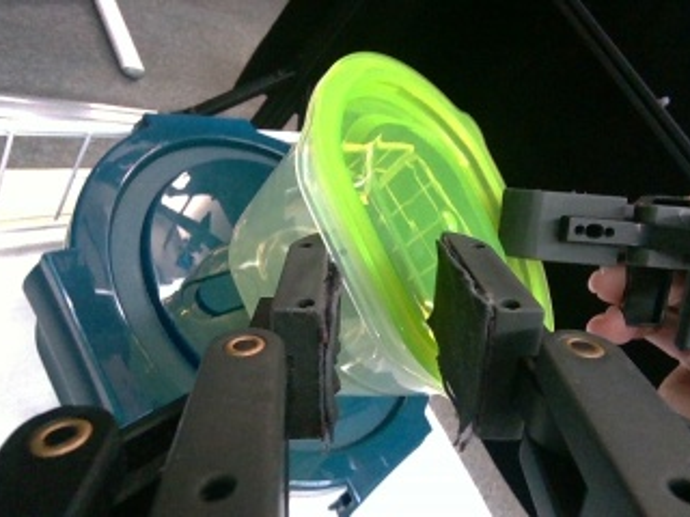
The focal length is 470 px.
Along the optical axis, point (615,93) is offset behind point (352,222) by 0.866 metres.
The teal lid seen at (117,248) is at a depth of 0.137 metres.
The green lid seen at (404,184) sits 0.178 metres from the camera.
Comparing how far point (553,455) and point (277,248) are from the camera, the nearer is point (553,455).
